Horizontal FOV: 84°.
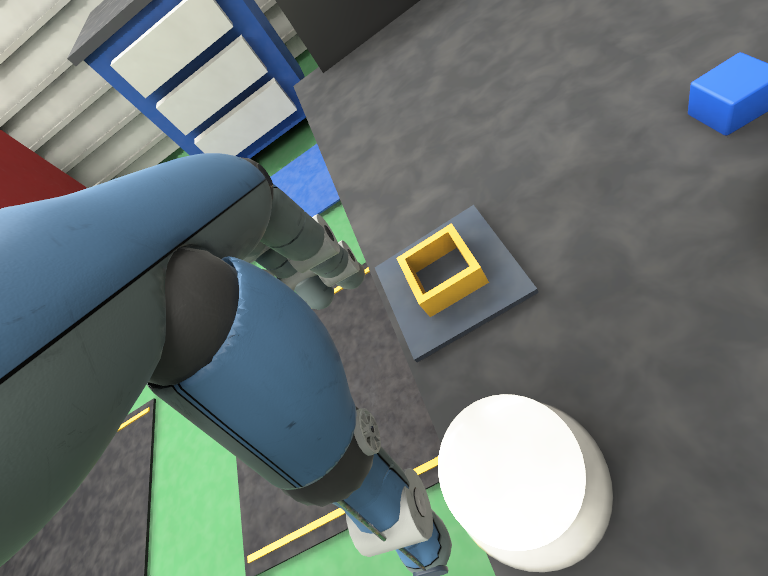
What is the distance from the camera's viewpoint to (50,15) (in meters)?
2.514

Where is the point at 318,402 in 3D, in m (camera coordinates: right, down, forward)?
(-0.020, 0.035, 0.129)

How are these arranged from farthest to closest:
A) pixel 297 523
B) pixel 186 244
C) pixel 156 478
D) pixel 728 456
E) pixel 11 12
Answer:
1. pixel 11 12
2. pixel 156 478
3. pixel 297 523
4. pixel 728 456
5. pixel 186 244

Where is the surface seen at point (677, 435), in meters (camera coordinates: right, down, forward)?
(0.215, 0.108, 0.310)

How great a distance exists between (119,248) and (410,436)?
4.292 ft

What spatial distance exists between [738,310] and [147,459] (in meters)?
2.079

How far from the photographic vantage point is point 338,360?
0.461ft

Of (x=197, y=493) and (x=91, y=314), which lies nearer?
(x=91, y=314)

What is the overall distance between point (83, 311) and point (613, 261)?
1.371ft

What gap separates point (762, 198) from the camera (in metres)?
0.362

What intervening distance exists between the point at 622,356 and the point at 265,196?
320mm

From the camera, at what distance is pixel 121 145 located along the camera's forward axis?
3.172 meters

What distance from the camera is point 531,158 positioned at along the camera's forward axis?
0.504 metres

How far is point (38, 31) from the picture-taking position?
257.1 cm

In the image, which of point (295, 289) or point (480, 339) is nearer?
point (295, 289)

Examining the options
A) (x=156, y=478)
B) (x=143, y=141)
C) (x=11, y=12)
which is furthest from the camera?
(x=143, y=141)

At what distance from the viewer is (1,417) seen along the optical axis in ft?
0.210

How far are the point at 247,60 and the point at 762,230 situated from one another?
7.347 ft

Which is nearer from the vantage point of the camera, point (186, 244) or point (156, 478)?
point (186, 244)

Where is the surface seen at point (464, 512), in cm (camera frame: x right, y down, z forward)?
(5.5, 15.3, 28.8)

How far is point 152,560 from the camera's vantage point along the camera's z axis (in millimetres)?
1553

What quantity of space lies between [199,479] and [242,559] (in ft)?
1.261

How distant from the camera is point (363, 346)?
1561mm
